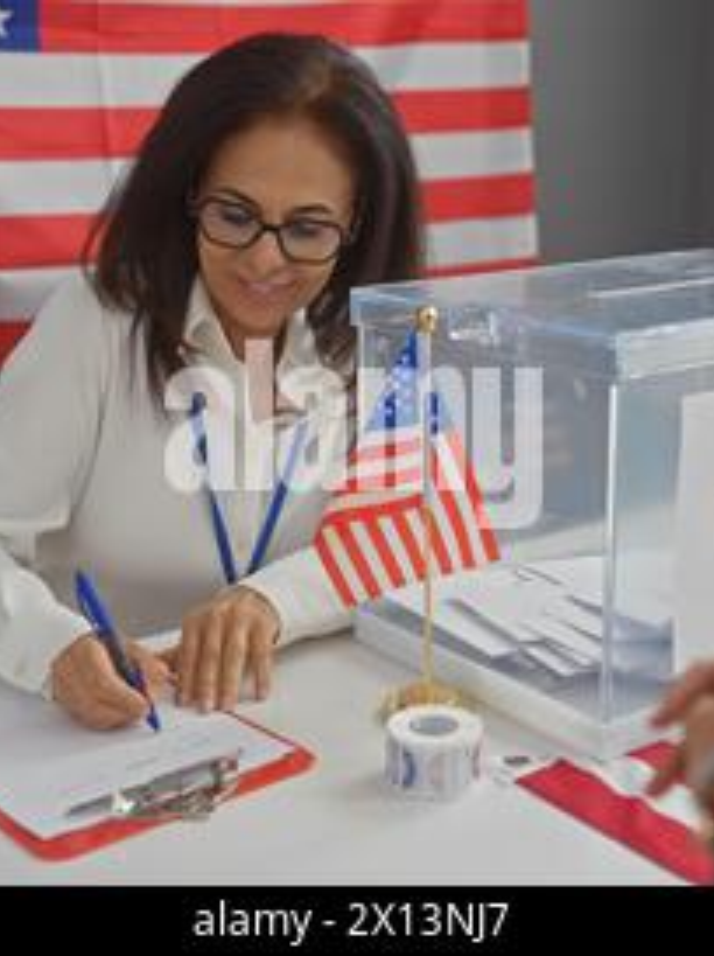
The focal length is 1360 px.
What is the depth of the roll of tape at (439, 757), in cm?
100.3
